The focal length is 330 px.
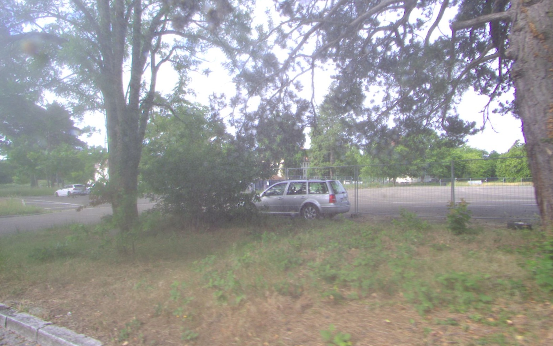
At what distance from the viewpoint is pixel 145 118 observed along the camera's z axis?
9678 millimetres

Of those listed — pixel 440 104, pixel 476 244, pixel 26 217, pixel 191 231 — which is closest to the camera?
pixel 476 244

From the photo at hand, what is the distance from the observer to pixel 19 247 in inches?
256

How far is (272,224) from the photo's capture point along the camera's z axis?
9.01 m

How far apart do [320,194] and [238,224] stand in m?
3.23

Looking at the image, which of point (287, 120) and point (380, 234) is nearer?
point (380, 234)

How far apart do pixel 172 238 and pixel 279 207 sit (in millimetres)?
4724

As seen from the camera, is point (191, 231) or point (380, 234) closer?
point (380, 234)

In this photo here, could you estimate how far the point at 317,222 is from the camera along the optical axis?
32.2 ft

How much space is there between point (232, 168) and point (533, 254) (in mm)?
6790

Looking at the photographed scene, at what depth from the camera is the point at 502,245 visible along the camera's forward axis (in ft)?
18.7

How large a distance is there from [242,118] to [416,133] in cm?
695

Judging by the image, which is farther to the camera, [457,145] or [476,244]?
[457,145]

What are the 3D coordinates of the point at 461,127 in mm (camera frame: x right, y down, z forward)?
(6189, -1455, 11056)

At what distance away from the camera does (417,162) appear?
1241cm

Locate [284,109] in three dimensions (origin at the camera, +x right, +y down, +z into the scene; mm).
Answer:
(229, -1628, 8962)

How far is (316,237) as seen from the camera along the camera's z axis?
701cm

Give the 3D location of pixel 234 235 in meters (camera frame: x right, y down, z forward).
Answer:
(-1.02, 1.48, 8.15)

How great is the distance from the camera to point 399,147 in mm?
11560

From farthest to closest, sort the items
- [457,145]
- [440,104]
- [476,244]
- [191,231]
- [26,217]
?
[26,217] > [457,145] > [440,104] > [191,231] > [476,244]

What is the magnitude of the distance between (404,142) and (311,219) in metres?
4.54

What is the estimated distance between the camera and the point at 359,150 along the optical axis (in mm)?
12529

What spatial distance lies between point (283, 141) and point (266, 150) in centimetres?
146
